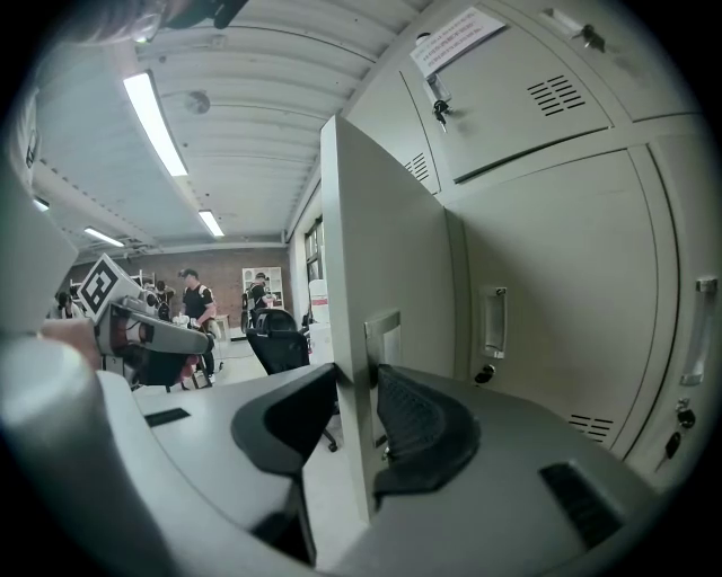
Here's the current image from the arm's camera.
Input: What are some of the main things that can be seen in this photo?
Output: There are metal lockers with keys, a gripper, an office chair, people in the background and ceiling lights.
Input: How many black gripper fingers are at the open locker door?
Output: There are two black gripper fingers, one on each side of the door.
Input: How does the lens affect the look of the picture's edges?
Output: The wide fisheye view curves straight lines and leaves the corners black.
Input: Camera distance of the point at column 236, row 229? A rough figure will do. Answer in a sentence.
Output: It's roughly 3656 mm from the lens.
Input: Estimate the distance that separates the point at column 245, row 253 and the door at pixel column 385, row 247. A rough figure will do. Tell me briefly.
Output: Looks like 5110 mm.
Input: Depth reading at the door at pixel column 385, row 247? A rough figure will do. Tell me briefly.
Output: 117 mm.
